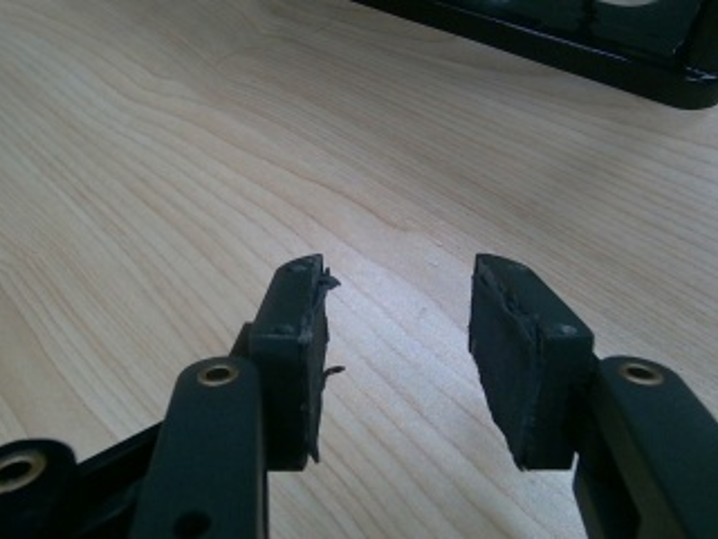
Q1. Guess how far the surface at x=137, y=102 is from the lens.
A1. 24.3 centimeters

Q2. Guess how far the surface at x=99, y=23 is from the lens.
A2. 28.7 centimeters

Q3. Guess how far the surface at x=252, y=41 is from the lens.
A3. 24.8 centimeters

